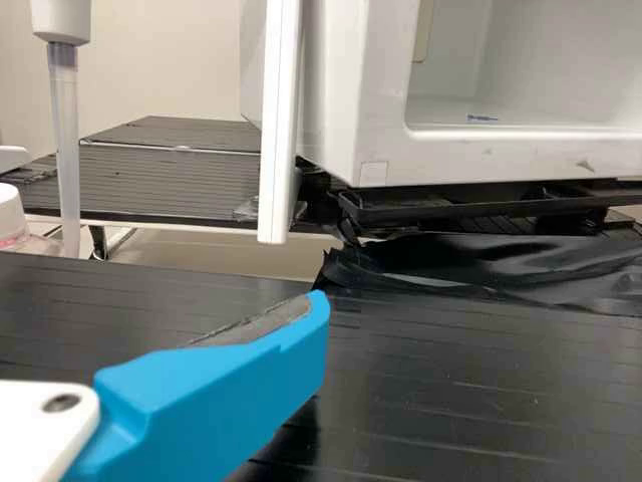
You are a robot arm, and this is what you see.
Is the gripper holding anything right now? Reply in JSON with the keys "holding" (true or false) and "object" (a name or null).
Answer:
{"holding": false, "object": null}
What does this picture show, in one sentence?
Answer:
It shows a robot gripper's blue finger above a black ridged surface, in front of an open white appliance.
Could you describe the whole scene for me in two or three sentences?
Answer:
A blue gripper finger with a grey pad reaches over a black ridged surface, and a white box-like appliance stands open behind it. Wrinkled black plastic or tape lies under the front of the appliance, and another black surface stretches back towards a pale wall. On the left are a translucent tube with a white top and part of a container with a white cap.
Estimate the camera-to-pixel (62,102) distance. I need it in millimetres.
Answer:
Approx. 295 mm
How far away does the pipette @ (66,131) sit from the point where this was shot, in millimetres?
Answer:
Approx. 300 mm
